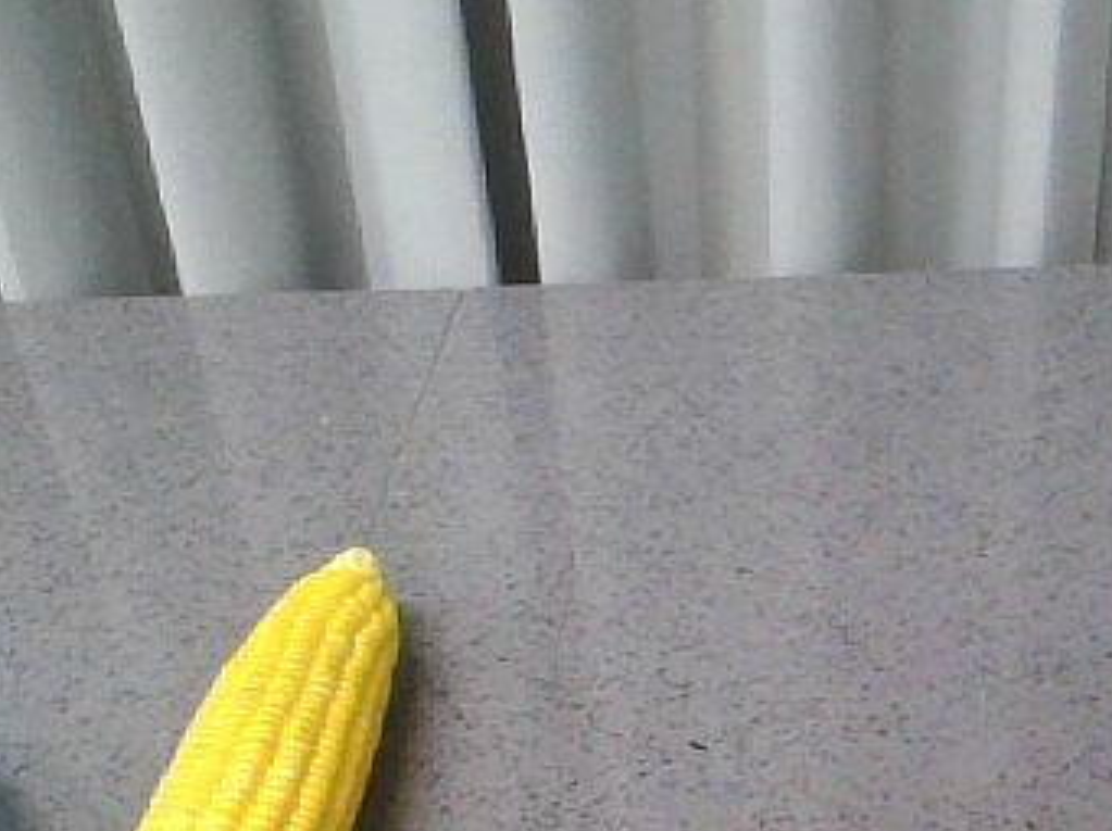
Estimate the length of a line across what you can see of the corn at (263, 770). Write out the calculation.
Real size ~ 4.7 cm
Edges: (188, 733), (354, 816)
Size in the image = sqrt((354 - 188)**2 + (816 - 733)**2) = 186 px
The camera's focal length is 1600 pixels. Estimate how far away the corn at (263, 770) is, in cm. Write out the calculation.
Depth = focal length * real size / size in the image = 1600 * 4.7 / 186 = 40.4 cm
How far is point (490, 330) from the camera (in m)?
0.732
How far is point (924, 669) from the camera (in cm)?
50.1
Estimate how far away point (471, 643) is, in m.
0.522
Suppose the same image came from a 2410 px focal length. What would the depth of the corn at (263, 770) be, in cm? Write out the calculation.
Depth = focal length * real size / size in the image = 2410 * 4.7 / 186 = 60.9 cm
